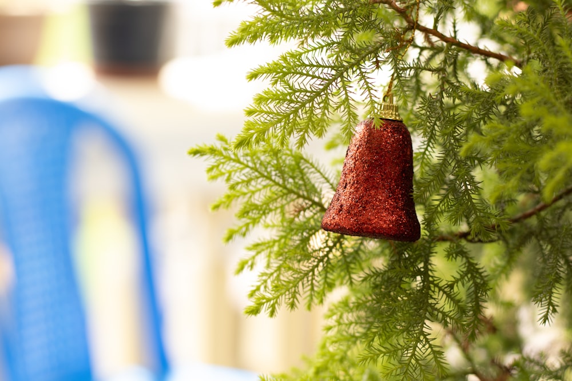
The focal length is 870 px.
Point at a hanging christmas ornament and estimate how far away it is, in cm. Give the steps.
Position in the image: (376, 182)
Opposite edges: (368, 236), (390, 93)
Size in the image = √((390 − 368)² + (236 − 93)²) = 145 px
Real size ≈ 6.4 cm
Depth = focal length × real size / size in the image = 870 × 6.4 / 145 = 38.4 cm
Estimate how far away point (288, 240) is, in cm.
45.1
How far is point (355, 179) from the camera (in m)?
0.39
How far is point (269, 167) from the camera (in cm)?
47.4
